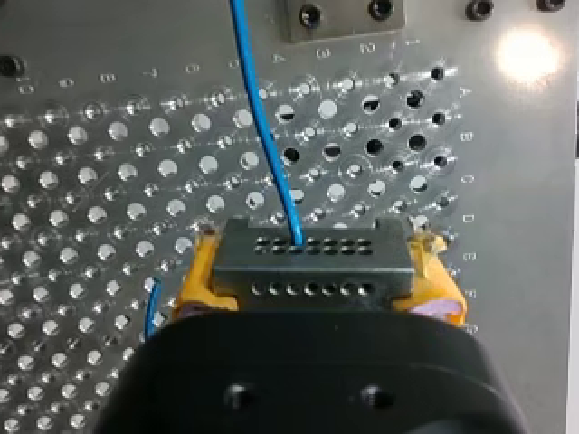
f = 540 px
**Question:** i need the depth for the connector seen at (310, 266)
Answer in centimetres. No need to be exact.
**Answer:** 11

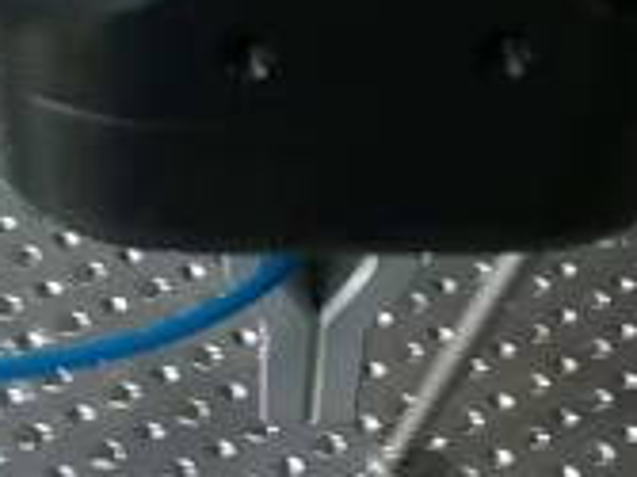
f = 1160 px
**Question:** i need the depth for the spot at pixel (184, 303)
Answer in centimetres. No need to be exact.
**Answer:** 35

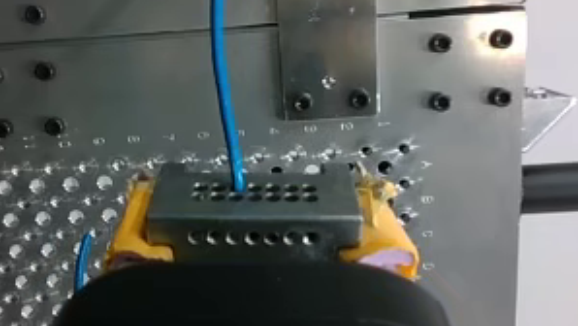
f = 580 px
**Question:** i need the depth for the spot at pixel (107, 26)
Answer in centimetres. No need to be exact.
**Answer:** 31

